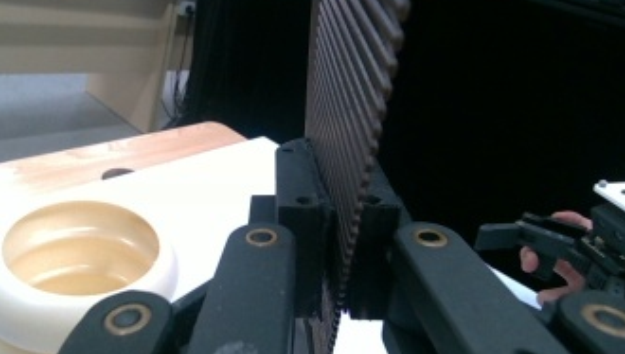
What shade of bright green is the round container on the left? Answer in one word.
Cream

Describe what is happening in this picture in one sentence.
A black gripper holds a dark, ridged, comb-like object above a white surface, with a round cream container to the left and part of a hand near another black device on the right.

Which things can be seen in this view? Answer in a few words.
Black gripper, dark ridged object, cream container, white surface, wooden board, fingers

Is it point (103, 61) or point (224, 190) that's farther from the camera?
Point (103, 61) is more distant.

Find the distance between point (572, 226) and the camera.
It's about 0.41 meters away.

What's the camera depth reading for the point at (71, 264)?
The depth is 0.25 meters.

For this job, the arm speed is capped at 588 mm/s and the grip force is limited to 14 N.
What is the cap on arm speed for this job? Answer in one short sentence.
The arm speed is capped at 588 mm/s.

